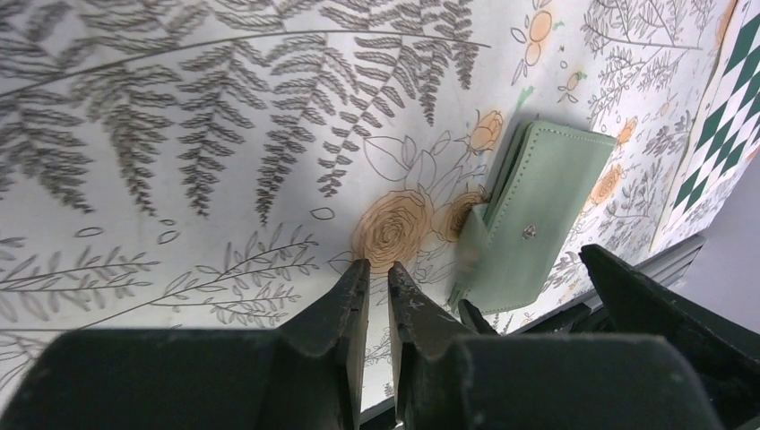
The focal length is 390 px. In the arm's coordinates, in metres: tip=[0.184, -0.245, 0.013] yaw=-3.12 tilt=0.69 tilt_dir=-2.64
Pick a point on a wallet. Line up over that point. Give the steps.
Wallet: pixel (515, 230)
Where the gripper would land: (369, 261)
Gap right in the picture ≈ 0.074 m
Gap up in the picture ≈ -0.008 m (measured parallel to the ground, though from here the point appears above the landing spot)
Picture right, in the arm's axes = (cos(yaw), sin(yaw)) = (cos(-3.12), sin(-3.12)) = (-1.000, -0.022)
Picture up, in the arm's axes = (-sin(yaw), cos(yaw)) = (0.022, -1.000)
Move = gap right · picture right + gap up · picture up = 0.074 · (-1.000, -0.022) + (-0.008) · (0.022, -1.000) = (-0.074, 0.006) m
Target = tip + move = (0.184, -0.245) + (-0.074, 0.006) = (0.110, -0.239) m
Distance to move = √((-0.074)² + 0.006²) = 0.074 m
Lined up before moving (within 0.02 m)? 0.074 ≥ 0.02, so no
